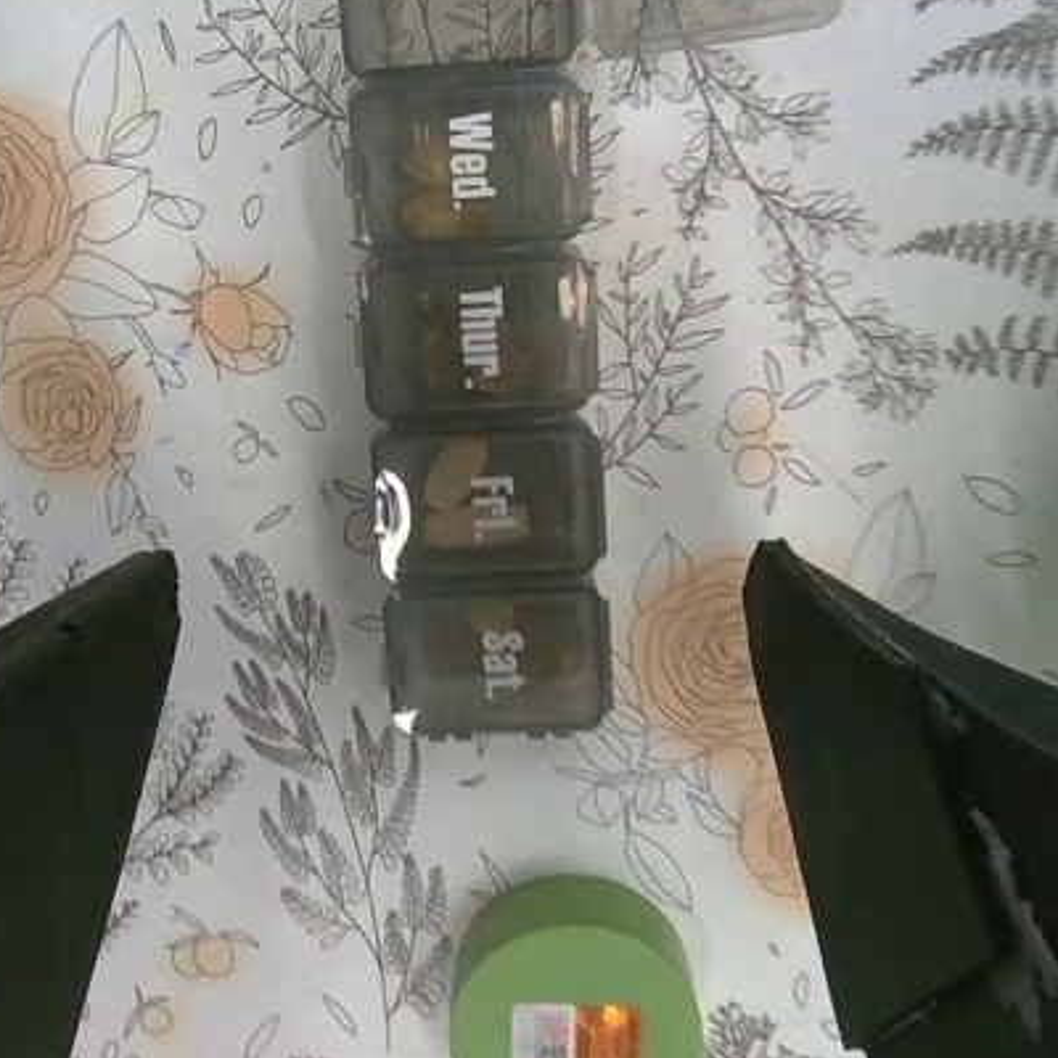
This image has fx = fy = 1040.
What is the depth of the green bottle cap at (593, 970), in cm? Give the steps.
True span ≈ 4.5 cm
Opposite edges: (456, 970), (689, 970)
Span in pixels = 689 − 456 = 233 px
Depth = focal length × true span ÷ span in pixels = 1040 × 4.5 ÷ 233 = 20.1 cm
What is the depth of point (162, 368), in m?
0.201
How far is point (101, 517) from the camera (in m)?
0.206
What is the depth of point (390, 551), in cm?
18.2
